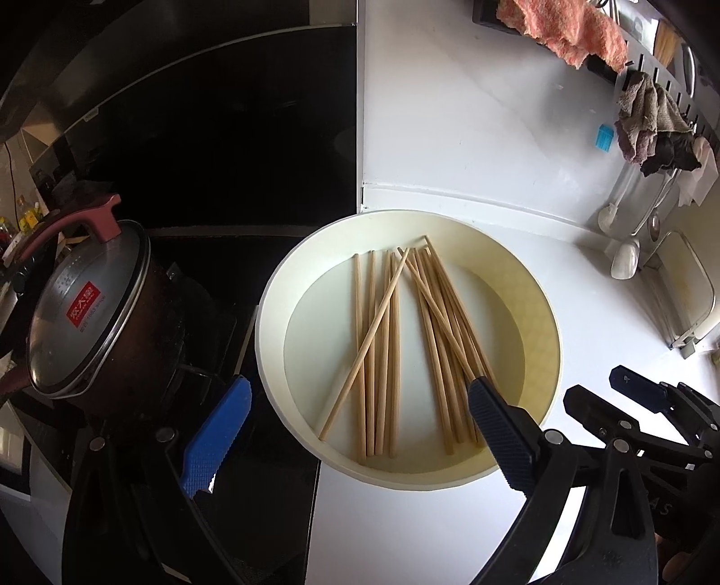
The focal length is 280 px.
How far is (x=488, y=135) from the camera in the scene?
318 millimetres

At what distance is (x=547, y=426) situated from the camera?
238 millimetres

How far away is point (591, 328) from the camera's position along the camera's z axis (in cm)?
31.2

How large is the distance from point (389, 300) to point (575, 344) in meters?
0.276

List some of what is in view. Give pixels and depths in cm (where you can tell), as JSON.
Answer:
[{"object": "cream basin", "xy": [270, 323], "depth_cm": 24.1}, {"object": "salmon-pink cloth", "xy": [567, 31]}, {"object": "red-labelled lid", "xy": [86, 310]}]

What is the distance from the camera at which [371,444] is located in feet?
0.701

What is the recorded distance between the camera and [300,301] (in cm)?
30.1

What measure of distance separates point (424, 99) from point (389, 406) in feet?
1.231

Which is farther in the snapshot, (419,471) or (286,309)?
(286,309)

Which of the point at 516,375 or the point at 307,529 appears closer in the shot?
the point at 307,529

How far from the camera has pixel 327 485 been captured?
0.701ft

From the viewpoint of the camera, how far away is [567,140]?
28.3cm

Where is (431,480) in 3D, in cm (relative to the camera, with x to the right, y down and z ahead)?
(5.2, 12.9, 16.5)

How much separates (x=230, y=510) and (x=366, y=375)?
0.198 meters

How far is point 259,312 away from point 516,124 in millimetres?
414

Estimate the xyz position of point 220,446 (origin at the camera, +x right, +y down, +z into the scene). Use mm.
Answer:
(-47, 49, 76)

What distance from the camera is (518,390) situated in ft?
0.795

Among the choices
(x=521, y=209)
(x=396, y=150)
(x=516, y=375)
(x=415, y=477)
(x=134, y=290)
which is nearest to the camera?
(x=134, y=290)
